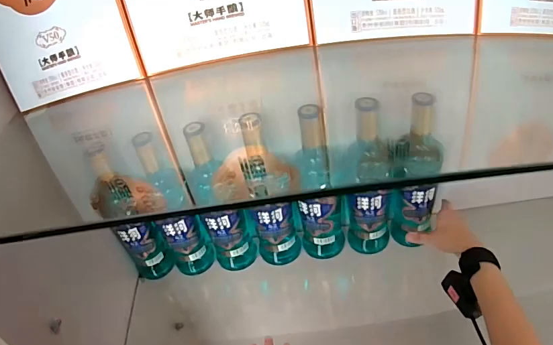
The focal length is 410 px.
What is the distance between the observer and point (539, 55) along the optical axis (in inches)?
15.67

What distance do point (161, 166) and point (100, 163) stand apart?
9.5 centimetres

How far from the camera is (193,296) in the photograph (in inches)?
31.13

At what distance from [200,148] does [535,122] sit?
0.442 metres

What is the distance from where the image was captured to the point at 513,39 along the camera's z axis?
0.391m

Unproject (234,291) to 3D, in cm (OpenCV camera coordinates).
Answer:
(-8.4, 23.1, 78.1)

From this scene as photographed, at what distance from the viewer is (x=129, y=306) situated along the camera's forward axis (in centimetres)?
65.6

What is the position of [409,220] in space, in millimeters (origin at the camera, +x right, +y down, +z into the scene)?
(215, 76, 643)

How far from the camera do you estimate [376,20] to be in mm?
381

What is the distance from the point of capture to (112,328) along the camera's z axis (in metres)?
0.587

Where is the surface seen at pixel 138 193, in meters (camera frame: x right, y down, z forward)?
(-0.176, 0.024, 0.507)

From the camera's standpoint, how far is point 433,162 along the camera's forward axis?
1.850ft

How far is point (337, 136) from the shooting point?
1.961 feet

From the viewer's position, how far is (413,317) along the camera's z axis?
81.8 cm
